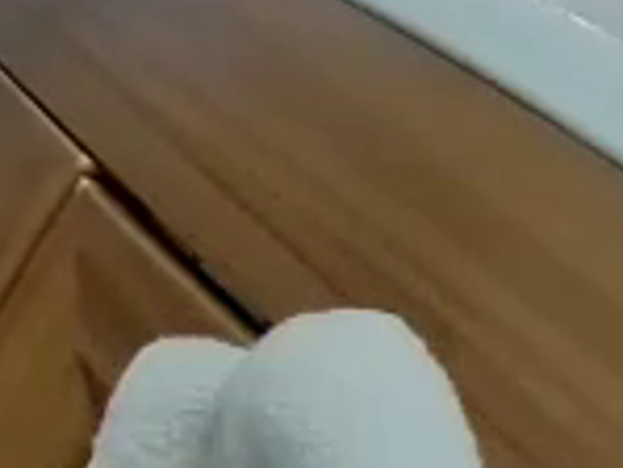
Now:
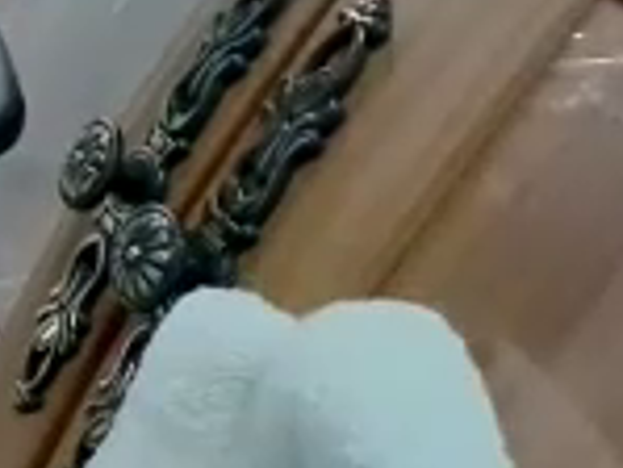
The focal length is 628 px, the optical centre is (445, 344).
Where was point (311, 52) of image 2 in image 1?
out of view
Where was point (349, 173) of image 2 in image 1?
out of view
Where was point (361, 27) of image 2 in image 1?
out of view
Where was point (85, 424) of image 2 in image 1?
out of view
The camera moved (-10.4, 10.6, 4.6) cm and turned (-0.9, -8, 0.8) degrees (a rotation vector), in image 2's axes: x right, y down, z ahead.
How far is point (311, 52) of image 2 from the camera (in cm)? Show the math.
Same point in image 1: out of view, so can't triangulate
Depth by eye ≈ 13.9 cm
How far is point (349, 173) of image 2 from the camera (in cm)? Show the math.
Same point in image 1: out of view, so can't triangulate
Depth by eye ≈ 13.4 cm
